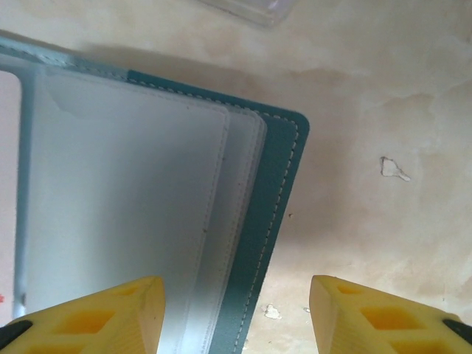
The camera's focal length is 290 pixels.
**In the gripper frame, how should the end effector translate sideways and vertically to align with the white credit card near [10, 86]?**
It's 6.5 cm left and 6.1 cm up.

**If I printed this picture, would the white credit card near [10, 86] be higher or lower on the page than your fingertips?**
The white credit card near [10, 86] is higher in the picture.

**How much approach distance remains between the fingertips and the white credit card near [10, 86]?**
Around 1.7 cm forward.

